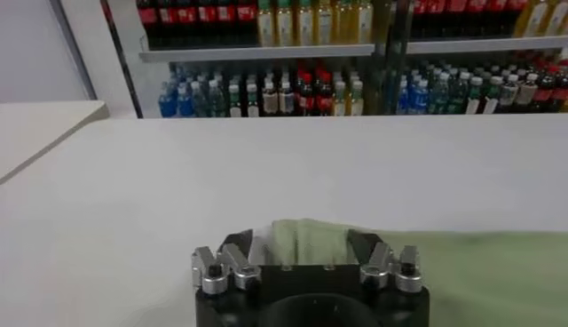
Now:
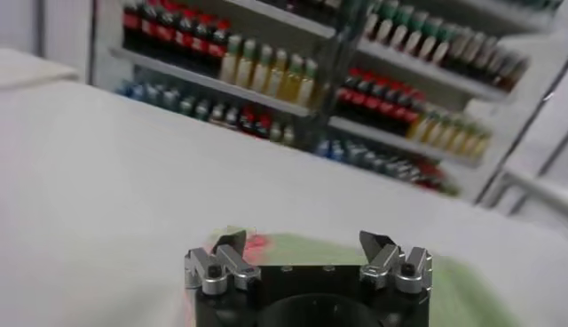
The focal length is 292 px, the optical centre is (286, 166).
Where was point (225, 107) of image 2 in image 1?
[275, 76]
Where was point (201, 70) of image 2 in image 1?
[238, 42]
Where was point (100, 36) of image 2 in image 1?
[126, 46]
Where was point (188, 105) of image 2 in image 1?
[236, 87]
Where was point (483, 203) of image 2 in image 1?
out of view
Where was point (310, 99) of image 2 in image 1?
[373, 31]
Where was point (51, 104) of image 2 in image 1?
[80, 171]
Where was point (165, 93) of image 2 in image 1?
[209, 83]
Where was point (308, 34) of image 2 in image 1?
out of view
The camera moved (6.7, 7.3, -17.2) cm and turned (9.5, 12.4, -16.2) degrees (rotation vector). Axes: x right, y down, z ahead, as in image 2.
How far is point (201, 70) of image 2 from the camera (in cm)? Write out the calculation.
Match in image 1: (238, 42)
Lens distortion: small
Corrected for the turn = (238, 42) rotated by (-9.5, -12.4, 16.2) degrees = (206, 74)
Disparity in x = 206 - 201 = 5 px, too small to triangulate
Depth by eye ~ 125.1 cm
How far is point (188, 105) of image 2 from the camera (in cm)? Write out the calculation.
Match in image 1: (236, 87)
Lens distortion: small
Corrected for the turn = (236, 87) rotated by (-9.5, -12.4, 16.2) degrees = (190, 114)
Disparity in y = 114 - 105 = 9 px, too small to triangulate
Depth by eye ~ 131.7 cm
